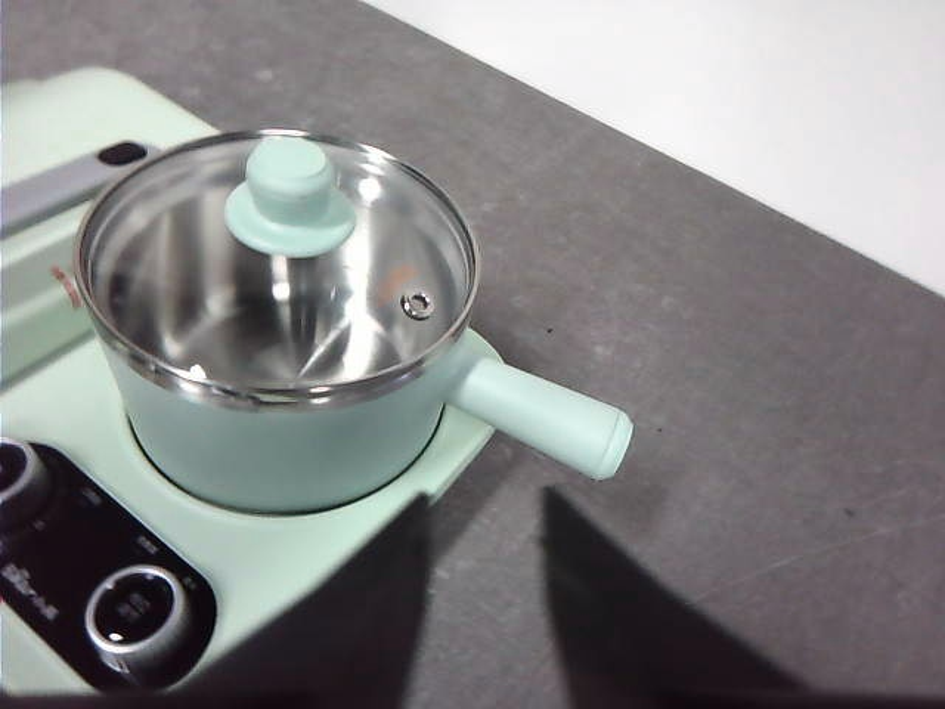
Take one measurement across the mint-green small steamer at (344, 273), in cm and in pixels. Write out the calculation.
Physical span ~ 16.8 cm
Opposite edges: (330, 138), (369, 491)
Apparent span = sqrt((369 - 330)**2 + (491 - 138)**2) = 355 px
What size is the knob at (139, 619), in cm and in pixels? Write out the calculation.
Physical span ~ 3.7 cm
Opposite edges: (112, 574), (164, 661)
Apparent span = sqrt((164 - 112)**2 + (661 - 574)**2) = 101 px
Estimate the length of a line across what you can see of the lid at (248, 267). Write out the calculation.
Physical span ~ 15.3 cm
Opposite edges: (77, 267), (476, 267)
Apparent span = 476 - 77 = 399 px
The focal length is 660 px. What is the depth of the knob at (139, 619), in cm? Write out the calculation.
Depth = focal length * physical span / apparent span = 660 * 3.7 / 101 = 24.2 cm
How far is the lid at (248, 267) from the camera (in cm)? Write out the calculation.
Depth = focal length * physical span / apparent span = 660 * 15.3 / 399 = 25.3 cm
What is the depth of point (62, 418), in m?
0.304
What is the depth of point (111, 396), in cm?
31.6
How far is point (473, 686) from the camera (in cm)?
31.7
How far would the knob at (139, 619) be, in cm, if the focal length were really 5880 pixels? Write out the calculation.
Depth = focal length * physical span / apparent span = 5880 * 3.7 / 101 = 215.4 cm
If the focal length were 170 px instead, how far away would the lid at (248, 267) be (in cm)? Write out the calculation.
Depth = focal length * physical span / apparent span = 170 * 15.3 / 399 = 6.5 cm
